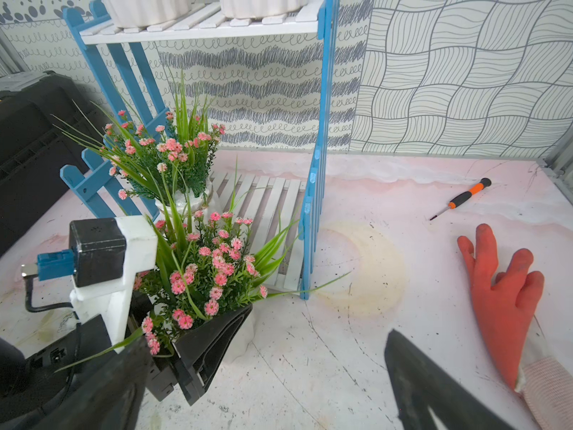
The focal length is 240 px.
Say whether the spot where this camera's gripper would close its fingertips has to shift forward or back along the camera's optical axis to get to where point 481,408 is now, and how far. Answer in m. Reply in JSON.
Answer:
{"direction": "back", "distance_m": 0.031}

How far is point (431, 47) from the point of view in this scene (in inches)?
16.81

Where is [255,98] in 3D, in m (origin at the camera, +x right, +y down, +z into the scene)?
(-0.070, -0.237, 0.517)

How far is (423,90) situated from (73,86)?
2.374ft

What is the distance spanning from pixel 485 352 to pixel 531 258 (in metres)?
0.12

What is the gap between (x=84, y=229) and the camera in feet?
0.44

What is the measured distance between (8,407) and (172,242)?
142 mm

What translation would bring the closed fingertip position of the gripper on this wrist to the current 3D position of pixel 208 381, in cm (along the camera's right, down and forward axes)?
(-5.4, 7.3, 9.2)

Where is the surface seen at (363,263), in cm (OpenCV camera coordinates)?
(11.3, 6.7, 37.5)

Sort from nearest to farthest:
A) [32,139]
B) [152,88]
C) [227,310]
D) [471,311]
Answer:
1. [227,310]
2. [471,311]
3. [152,88]
4. [32,139]

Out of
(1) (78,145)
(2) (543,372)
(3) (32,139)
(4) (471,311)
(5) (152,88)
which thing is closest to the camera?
(2) (543,372)

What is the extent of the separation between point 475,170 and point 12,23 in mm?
990

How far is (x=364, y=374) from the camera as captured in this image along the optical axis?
0.28 m

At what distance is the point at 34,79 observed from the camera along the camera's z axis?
0.44m

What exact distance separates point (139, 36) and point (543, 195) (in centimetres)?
63.9

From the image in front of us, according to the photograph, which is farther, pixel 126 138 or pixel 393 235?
pixel 393 235

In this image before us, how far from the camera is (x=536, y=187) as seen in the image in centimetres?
46.0

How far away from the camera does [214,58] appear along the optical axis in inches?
18.52

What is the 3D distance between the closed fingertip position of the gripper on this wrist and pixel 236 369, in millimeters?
232

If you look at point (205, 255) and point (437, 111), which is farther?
point (437, 111)

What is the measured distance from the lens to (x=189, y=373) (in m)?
0.17

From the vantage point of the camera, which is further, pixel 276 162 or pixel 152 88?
pixel 276 162

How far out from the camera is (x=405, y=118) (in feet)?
1.68

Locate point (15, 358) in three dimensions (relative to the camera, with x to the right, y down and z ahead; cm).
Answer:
(-17.4, 8.6, 14.0)

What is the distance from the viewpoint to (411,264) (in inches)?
14.66

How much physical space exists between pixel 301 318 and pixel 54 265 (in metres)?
0.27

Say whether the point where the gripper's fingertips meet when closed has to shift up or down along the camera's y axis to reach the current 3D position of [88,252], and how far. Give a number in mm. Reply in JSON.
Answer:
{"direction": "up", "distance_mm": 29}
